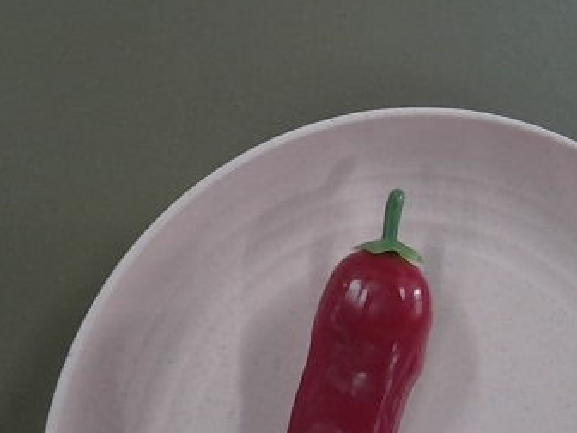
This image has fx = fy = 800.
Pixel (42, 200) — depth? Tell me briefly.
That's 256 millimetres.
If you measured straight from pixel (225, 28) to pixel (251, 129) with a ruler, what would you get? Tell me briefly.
Approximately 36 millimetres.
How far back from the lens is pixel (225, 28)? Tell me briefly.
It's roughly 272 millimetres from the lens.
